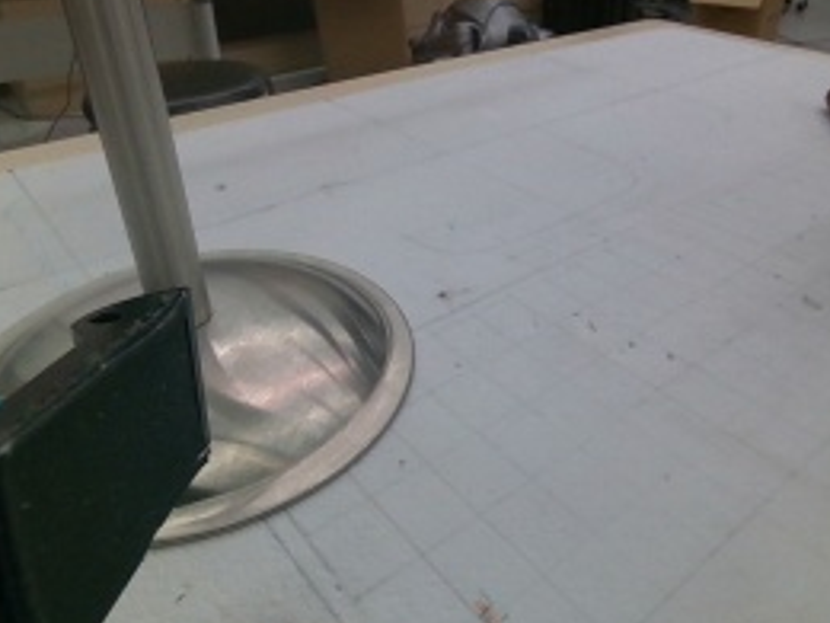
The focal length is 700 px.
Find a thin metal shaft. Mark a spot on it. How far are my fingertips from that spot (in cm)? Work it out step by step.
Where the fingertips would meet: at (522, 326), depth ~ 11.4 cm
Thin metal shaft: at (103, 33), depth ~ 17.4 cm
Forward = object depth - fingertip depth = 17.4 - 11.4 = 6.0 cm
Right of the fingertips ~ -10.0 cm
Down from the fingertips ~ -7.0 cm
Distance = sqrt(forward**2 + right**2 + down**2) = sqrt(6.0**2 + (-10.0)**2 + (-7.0)**2) = 13.6 cm
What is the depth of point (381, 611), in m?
0.163
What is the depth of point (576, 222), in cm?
33.6
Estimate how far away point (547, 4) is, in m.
3.157
